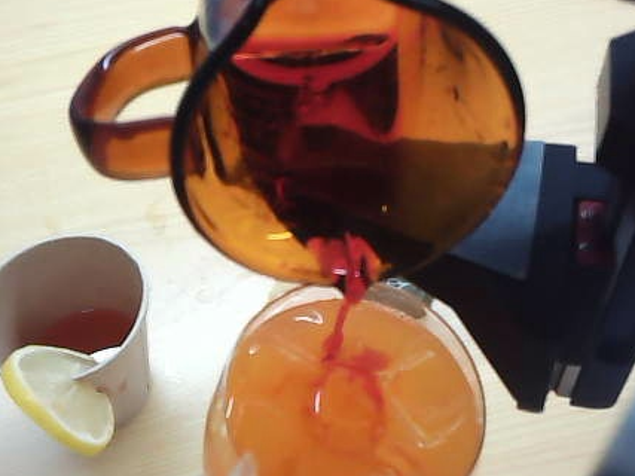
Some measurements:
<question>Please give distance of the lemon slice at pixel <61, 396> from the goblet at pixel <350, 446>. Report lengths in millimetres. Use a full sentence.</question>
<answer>Between the lemon slice at pixel <61, 396> and the goblet at pixel <350, 446>, the distance is 147 millimetres.</answer>
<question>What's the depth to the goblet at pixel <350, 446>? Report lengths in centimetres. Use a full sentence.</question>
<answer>The camera is separated from the goblet at pixel <350, 446> by 16.2 centimetres.</answer>
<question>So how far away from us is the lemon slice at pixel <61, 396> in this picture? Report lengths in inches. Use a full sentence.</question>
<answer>The z-distance from the camera to the lemon slice at pixel <61, 396> is 10.3 inches.</answer>
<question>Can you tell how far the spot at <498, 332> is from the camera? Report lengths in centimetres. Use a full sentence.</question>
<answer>The depth of the spot at <498, 332> is 14.2 centimetres.</answer>
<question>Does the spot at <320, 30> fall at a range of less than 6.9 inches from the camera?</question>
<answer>yes</answer>
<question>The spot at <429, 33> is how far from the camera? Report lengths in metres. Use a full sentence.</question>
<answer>The z-distance from the camera to the spot at <429, 33> is 0.107 metres.</answer>
